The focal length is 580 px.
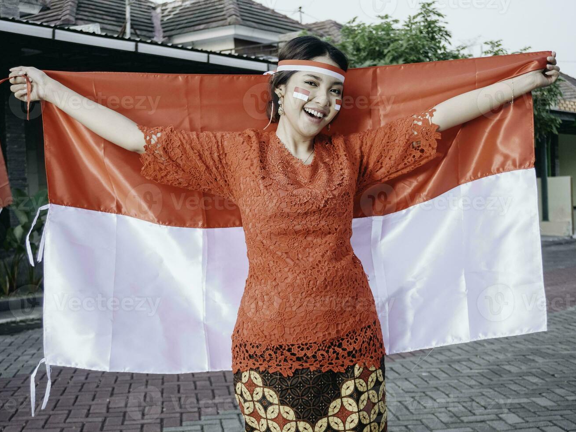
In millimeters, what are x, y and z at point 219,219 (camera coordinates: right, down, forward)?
(-374, 18, 3161)

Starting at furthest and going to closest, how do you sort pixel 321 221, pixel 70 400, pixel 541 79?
pixel 70 400 > pixel 541 79 > pixel 321 221

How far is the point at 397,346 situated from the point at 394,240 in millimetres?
572

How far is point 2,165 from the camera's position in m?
8.54

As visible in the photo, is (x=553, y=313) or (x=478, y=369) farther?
(x=553, y=313)

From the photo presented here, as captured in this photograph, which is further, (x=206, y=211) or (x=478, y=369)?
(x=478, y=369)

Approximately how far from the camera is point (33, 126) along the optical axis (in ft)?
37.2

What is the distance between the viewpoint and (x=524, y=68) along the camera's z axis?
2930 millimetres

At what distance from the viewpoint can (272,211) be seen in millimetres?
2270

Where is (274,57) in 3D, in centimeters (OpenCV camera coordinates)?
(-37, -447, 1635)

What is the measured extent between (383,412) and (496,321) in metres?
1.02

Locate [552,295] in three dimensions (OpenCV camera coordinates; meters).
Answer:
(4.40, 1.32, 9.62)

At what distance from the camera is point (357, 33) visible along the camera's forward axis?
10094 millimetres

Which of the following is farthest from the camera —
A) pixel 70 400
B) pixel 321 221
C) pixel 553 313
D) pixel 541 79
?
pixel 553 313

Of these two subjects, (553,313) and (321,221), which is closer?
(321,221)

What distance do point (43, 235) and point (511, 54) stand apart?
255 cm

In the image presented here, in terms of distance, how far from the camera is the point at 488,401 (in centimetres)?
470

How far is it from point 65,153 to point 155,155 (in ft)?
2.36

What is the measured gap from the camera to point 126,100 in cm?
295

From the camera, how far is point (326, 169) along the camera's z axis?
7.96 ft

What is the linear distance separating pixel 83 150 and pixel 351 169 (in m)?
1.41

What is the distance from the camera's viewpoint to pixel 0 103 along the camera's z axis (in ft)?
34.4

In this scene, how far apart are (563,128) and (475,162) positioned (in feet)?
69.3
